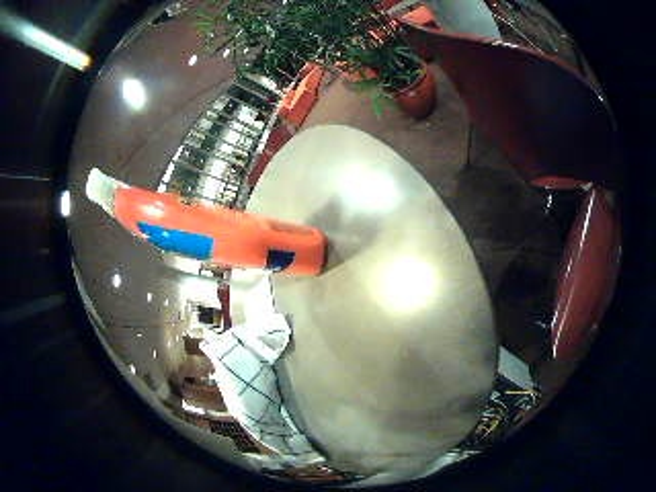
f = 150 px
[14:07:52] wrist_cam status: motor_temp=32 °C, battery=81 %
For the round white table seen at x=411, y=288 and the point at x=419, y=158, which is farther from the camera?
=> The point at x=419, y=158
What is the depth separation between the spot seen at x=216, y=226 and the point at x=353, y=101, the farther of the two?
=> 78.1 in
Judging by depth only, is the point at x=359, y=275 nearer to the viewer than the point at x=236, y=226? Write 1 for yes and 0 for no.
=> 0
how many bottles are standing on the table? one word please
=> one
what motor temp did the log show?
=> the log shows a motor temp of 32 °c.
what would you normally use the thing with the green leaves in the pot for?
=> it's normally used to decorate a space and add some greenery.
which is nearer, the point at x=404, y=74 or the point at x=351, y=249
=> The point at x=351, y=249
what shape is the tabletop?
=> round, looks oval here
